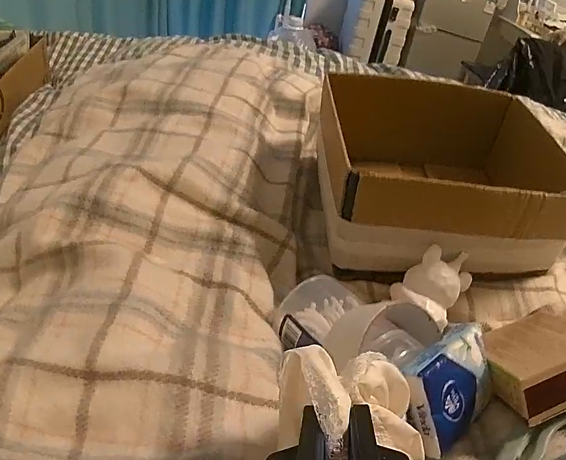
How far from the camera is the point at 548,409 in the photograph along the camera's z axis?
0.169 meters

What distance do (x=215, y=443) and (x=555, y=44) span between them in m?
1.781

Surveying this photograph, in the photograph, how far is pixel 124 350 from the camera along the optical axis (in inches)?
6.92

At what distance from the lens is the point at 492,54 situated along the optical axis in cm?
205.8

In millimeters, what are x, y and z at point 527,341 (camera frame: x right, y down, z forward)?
(155, 66, 216)

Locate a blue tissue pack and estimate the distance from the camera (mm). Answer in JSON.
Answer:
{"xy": [447, 391], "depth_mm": 195}

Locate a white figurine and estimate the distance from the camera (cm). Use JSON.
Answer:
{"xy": [432, 279], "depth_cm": 28.2}

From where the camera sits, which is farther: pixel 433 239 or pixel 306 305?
pixel 433 239

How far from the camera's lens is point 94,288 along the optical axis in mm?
207

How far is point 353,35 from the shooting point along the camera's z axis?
76.41 inches

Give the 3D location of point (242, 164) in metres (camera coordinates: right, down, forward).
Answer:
(-0.037, -0.060, 0.361)

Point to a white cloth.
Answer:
(340,384)

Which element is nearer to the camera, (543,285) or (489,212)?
(489,212)

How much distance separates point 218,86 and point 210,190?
0.177 m

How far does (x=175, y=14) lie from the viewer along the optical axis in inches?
85.98

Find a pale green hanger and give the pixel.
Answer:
(557, 449)

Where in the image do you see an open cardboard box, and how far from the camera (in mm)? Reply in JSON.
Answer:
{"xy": [452, 189], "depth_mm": 257}

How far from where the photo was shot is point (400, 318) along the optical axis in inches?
8.92

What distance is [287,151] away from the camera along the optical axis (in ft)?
1.403

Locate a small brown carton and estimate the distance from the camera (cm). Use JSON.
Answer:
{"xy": [557, 364], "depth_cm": 17.0}

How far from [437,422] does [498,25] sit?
2.574m

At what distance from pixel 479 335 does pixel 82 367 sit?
0.730 feet

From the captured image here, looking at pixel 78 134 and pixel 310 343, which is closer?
pixel 310 343
